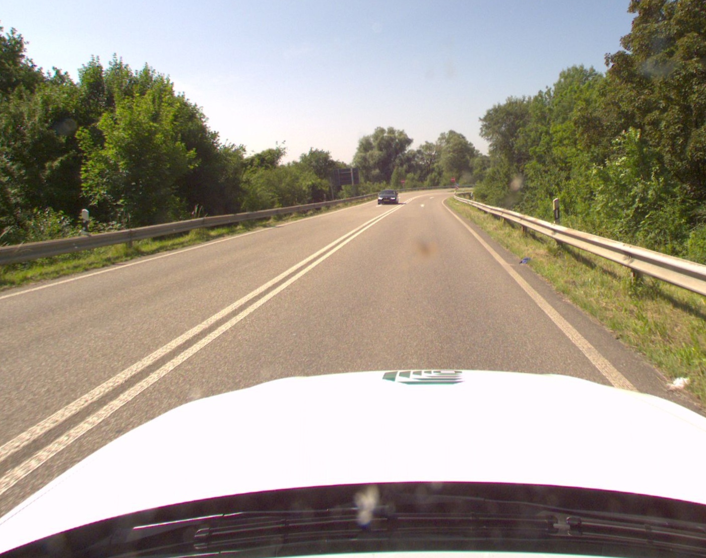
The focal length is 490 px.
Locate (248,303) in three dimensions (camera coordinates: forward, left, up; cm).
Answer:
(716, 139, -28)

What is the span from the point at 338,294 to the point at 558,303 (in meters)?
3.07

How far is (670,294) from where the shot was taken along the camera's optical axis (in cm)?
670

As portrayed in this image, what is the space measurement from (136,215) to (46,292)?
1277 centimetres

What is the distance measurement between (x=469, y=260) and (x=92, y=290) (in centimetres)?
671

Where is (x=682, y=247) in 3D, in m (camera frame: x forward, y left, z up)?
(11.87, -8.62, 0.74)

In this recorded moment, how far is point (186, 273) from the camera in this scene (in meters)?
9.83

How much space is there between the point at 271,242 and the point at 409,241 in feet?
13.7

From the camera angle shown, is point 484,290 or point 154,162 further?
point 154,162

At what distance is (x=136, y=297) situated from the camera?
7848mm

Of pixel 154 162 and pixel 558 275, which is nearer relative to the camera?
pixel 558 275

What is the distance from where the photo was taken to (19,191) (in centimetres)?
2442

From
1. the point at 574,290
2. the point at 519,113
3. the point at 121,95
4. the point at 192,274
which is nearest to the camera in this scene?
the point at 574,290

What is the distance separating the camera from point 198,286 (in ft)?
27.9

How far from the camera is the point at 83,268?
1097 cm

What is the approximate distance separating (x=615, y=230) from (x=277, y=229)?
39.8 ft

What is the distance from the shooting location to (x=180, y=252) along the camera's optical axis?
43.7ft

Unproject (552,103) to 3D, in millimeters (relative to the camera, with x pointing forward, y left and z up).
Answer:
(52684, -23636, 20137)

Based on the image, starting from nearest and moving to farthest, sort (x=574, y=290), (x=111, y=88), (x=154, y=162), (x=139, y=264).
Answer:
(x=574, y=290) < (x=139, y=264) < (x=154, y=162) < (x=111, y=88)

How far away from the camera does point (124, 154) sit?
2084cm

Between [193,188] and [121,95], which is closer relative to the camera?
[121,95]

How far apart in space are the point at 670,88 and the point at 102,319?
82.1 ft

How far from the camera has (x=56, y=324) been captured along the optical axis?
6.59 m
